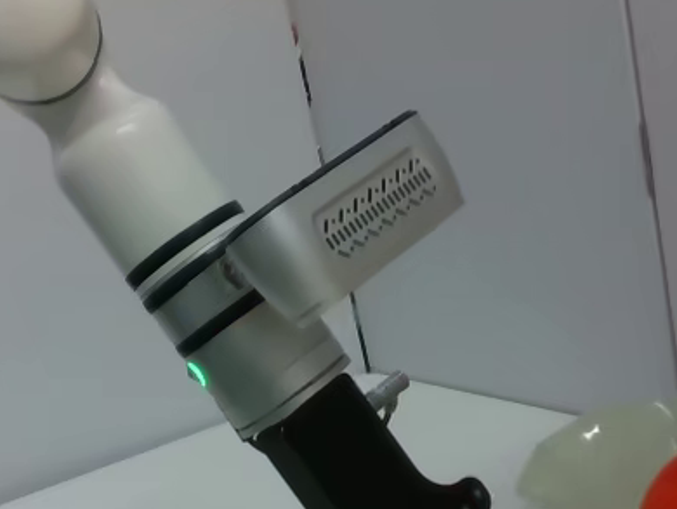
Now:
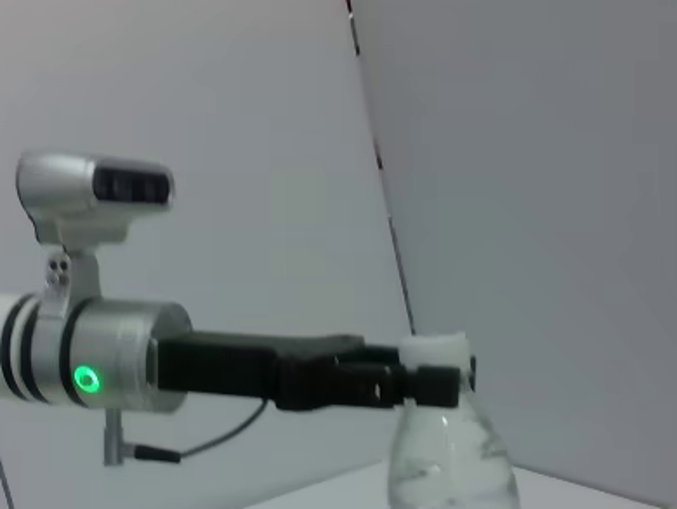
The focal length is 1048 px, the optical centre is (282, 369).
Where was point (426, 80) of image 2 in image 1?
[352, 9]
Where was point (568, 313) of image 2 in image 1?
[493, 235]
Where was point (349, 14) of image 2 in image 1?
out of view
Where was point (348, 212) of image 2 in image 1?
[278, 144]
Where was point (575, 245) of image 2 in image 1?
[499, 168]
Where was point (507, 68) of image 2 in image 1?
out of view
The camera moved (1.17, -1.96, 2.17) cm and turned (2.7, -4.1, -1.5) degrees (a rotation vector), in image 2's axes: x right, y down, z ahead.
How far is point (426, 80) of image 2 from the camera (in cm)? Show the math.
In image 1: (352, 9)
Lens distortion: small
Corrected for the turn = (352, 9) rotated by (-2.7, 4.1, 1.5) degrees = (435, 64)
Parallax in y = 64 - 80 = -16 px
Pixels from centre = 64 - 369 = -305 px
Depth = (focal length × move down - pixels from centre × move ahead) / parallax = (1048 × (-1.96) - (-305) × 2.17) / (-16) = (-2054.08 - (-661.85)) / (-16) = -1392.23 / (-16) = 87.0 cm
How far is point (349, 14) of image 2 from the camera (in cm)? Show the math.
In image 1: out of view, so can't triangulate
Depth ≈ 95.1 cm
